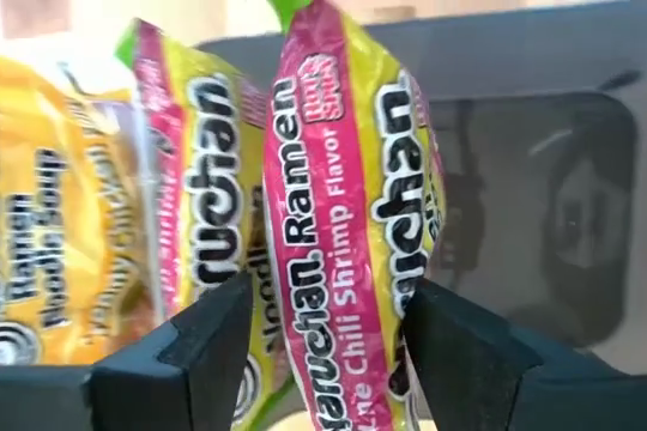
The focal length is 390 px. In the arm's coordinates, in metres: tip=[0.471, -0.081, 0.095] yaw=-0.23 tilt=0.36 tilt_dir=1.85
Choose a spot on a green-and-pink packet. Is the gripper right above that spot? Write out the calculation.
Green-and-pink packet: pixel (351, 204)
Where the gripper would land: (324, 286)
Gap right in the picture ≈ 0.008 m
Gap up in the picture ≈ 0.023 m
Picture right, in the arm's axes = (cos(yaw), sin(yaw)) = (cos(-0.23), sin(-0.23)) = (0.974, -0.228)
Picture up, in the arm's axes = (-sin(yaw), cos(yaw)) = (0.228, 0.974)
Move = gap right × picture right + gap up × picture up = 0.008 × (0.974, -0.228) + 0.023 × (0.228, 0.974) = (0.013, 0.021) m
Goal = tip + move = (0.471, -0.081) + (0.013, 0.021) = (0.484, -0.060) m
Distance to move = √(0.013² + 0.021²) = 0.025 m
Lined up (within 0.02 m)? 0.025 ≥ 0.02, so no
